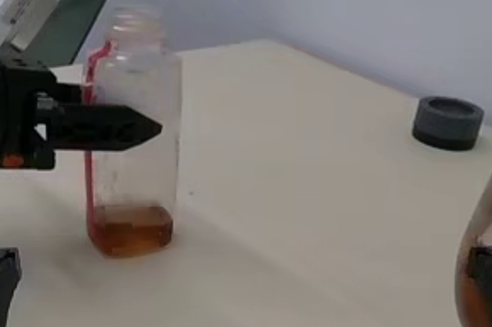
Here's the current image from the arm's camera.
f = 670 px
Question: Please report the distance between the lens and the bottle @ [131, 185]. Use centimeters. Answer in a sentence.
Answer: Looking through the camera, the bottle @ [131, 185] is about 40.9 cm away.

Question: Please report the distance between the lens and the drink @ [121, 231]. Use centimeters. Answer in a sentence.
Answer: Looking through the camera, the drink @ [121, 231] is about 42.2 cm away.

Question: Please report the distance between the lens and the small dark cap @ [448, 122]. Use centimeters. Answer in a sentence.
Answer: Looking through the camera, the small dark cap @ [448, 122] is about 63.1 cm away.

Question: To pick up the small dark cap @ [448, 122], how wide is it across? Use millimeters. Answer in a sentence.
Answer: From the image, the width of the small dark cap @ [448, 122] is estimated at 59 mm.

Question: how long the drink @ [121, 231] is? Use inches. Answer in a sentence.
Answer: Judging from the image, the drink @ [121, 231] is about 2.1 in long.

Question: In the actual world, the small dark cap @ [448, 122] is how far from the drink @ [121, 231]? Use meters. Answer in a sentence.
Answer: From the small dark cap @ [448, 122] to the drink @ [121, 231] it is 0.373 m.

